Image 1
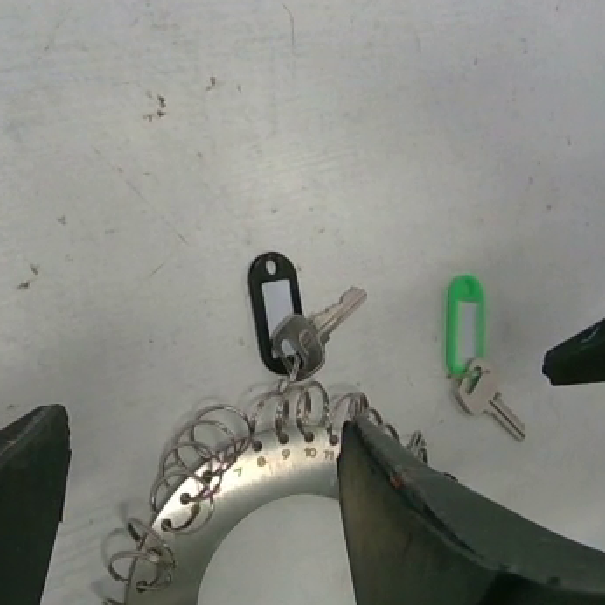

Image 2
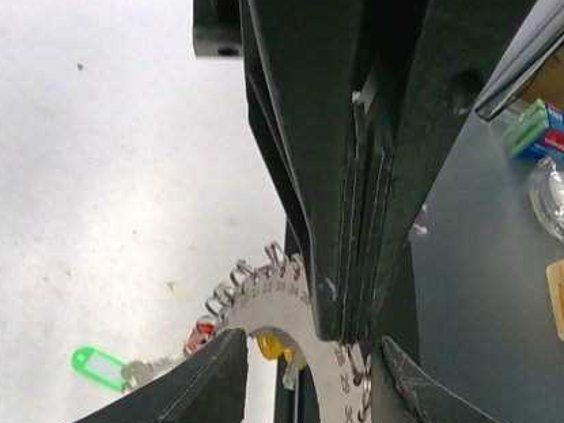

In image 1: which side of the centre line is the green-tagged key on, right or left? right
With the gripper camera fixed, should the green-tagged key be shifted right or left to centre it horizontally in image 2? right
